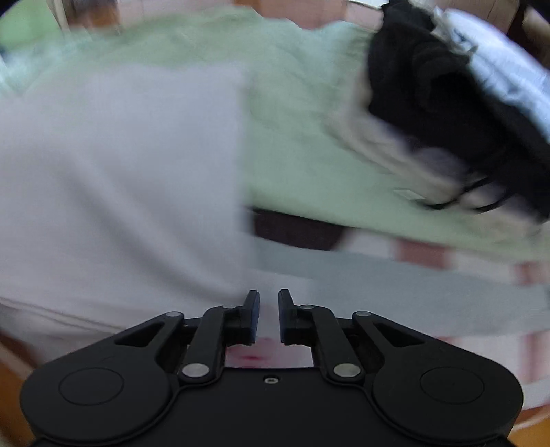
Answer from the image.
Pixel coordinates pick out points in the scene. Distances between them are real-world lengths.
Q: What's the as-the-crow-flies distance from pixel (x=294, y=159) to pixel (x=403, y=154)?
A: approximately 107 mm
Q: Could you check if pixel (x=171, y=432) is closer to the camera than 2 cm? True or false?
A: false
